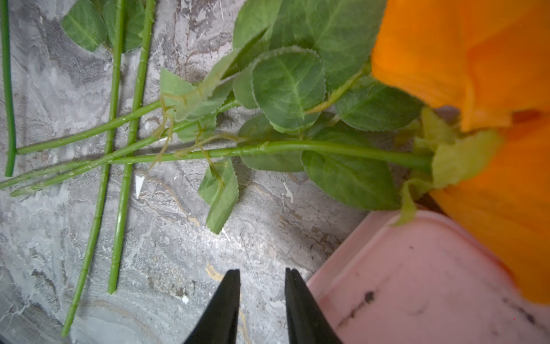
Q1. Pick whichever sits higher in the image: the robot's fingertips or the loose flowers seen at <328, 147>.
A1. In the image, the loose flowers seen at <328, 147> appears higher than the robot's fingertips.

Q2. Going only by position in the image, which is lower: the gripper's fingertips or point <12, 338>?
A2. In the image, point <12, 338> appears lower than the gripper's fingertips.

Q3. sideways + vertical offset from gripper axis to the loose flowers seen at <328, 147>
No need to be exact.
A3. Aiming the tool tip at the loose flowers seen at <328, 147> without moving forward requires 3 cm right and 6 cm up.

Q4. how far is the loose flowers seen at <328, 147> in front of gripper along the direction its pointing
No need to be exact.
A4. The fingertips would draw level with the loose flowers seen at <328, 147> after a forward move of 2 cm.

